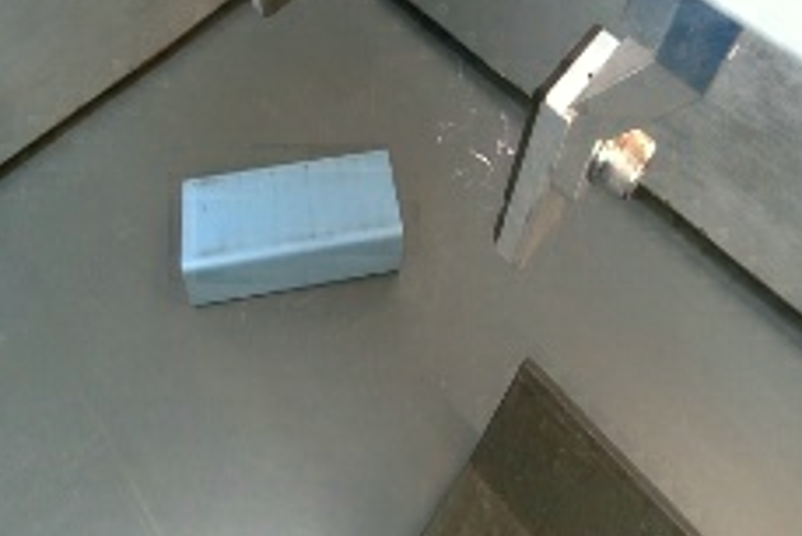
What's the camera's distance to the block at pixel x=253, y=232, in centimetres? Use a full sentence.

In camera coordinates, the block at pixel x=253, y=232 has a depth of 24.9 centimetres.

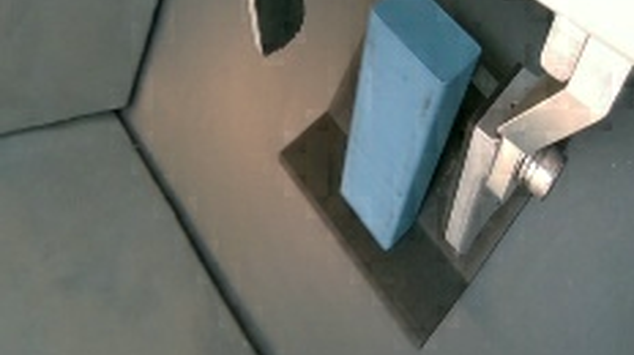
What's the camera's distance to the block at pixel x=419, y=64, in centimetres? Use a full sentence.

In camera coordinates, the block at pixel x=419, y=64 has a depth of 16.1 centimetres.

